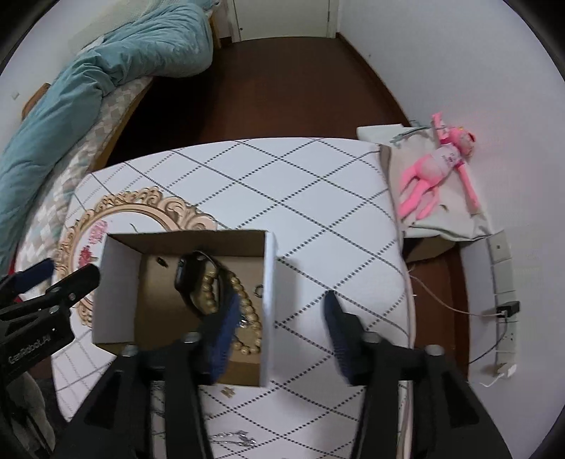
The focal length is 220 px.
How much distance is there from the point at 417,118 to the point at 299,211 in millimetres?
871

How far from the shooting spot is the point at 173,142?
2.889ft

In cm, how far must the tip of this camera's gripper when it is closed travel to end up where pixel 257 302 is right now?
8.9

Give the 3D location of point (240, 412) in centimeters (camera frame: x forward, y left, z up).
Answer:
(17.3, 4.3, -18.1)

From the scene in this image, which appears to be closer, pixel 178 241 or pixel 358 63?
pixel 178 241

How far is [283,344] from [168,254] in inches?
6.27

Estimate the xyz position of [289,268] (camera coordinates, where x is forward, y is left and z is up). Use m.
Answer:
(0.222, -0.008, -0.030)

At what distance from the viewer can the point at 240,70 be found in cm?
107.2

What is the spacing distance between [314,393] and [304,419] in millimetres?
35

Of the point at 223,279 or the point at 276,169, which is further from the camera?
the point at 276,169

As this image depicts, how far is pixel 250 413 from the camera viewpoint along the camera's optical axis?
17.3 cm

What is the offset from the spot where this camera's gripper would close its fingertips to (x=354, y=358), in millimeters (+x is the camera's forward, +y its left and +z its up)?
(-60, -26, -8)

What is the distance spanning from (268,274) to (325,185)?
0.147m

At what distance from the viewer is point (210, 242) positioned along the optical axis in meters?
0.187

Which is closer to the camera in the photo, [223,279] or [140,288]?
[223,279]

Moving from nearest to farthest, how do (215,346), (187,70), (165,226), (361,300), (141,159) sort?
(215,346)
(361,300)
(165,226)
(141,159)
(187,70)

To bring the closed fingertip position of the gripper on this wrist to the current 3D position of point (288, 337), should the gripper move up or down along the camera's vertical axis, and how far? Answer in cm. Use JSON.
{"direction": "down", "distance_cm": 6.0}

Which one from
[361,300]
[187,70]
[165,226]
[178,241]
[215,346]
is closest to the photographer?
[215,346]

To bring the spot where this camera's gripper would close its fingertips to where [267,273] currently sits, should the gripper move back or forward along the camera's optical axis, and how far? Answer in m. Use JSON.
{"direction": "forward", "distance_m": 0.023}

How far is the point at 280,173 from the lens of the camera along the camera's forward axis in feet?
0.856

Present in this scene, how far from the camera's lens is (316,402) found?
175 mm

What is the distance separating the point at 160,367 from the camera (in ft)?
0.205

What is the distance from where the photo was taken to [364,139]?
0.574 meters

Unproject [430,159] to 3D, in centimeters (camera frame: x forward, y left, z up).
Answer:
(49.1, -43.3, 23.4)

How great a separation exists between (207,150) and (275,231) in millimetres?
161

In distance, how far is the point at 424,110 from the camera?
0.621m

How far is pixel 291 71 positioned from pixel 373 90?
502mm
